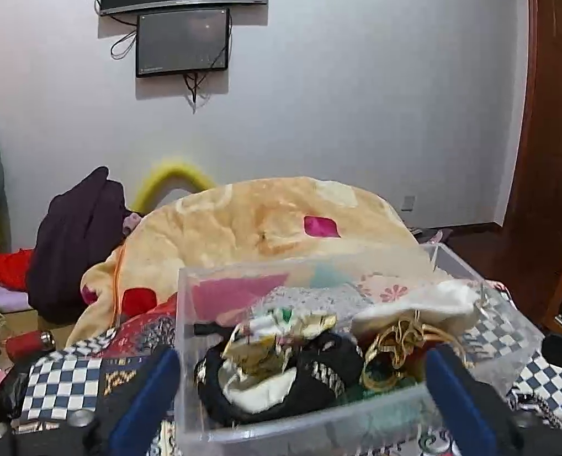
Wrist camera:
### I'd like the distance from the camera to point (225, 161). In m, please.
1.6 meters

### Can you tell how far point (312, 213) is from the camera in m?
0.8 meters

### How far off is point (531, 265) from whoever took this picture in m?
1.8 meters

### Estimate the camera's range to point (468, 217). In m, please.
2.1 meters

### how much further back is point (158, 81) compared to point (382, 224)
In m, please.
0.5 meters

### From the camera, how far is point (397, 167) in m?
1.8 meters

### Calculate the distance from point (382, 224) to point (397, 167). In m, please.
1.1 meters

